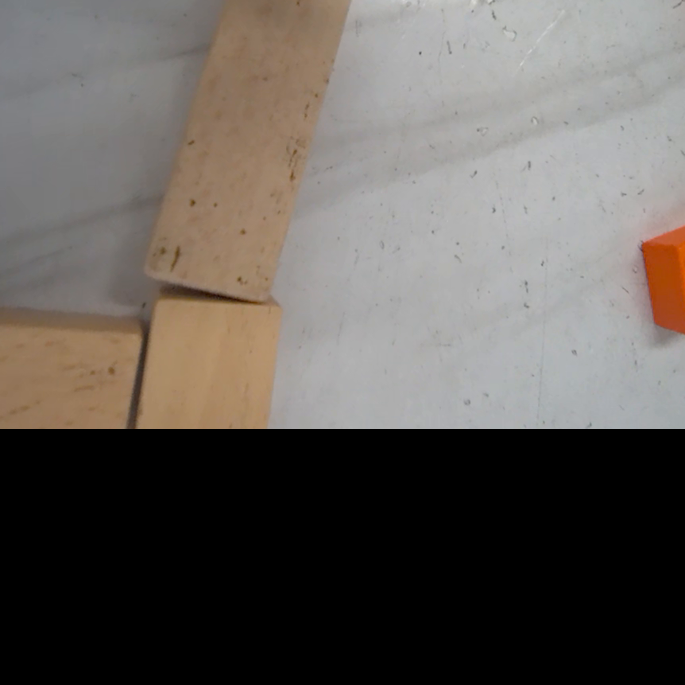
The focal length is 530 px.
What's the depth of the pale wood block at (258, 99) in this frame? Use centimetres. About 12.6 cm.
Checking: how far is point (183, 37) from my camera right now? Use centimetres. About 13.3 cm.
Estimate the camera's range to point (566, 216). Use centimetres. About 17.7 cm.
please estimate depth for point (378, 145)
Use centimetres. About 15.3 cm.
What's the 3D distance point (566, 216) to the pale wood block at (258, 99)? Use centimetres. About 11.1 cm.
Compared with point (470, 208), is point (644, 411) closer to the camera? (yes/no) No.
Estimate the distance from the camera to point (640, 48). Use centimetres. About 18.4 cm.
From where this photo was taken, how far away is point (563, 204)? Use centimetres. About 17.6 cm.
